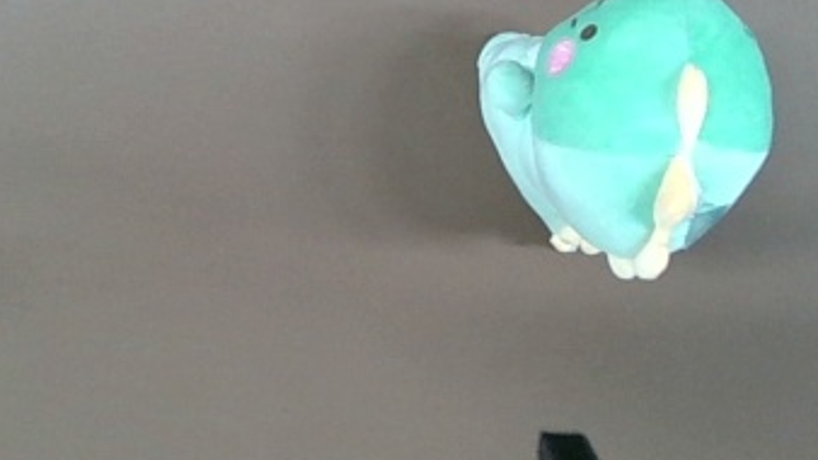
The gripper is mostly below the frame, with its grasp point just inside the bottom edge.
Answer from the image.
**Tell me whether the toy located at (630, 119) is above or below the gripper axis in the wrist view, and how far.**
In the eye-in-hand camera, the up/down gap between the gripper's aim and the toy located at (630, 119) is 1.2 inches up.

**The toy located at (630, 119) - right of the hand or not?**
yes

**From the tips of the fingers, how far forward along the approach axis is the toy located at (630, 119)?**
In the gripper's forward direction, the gap from the tips to the toy located at (630, 119) measures 9.0 inches.

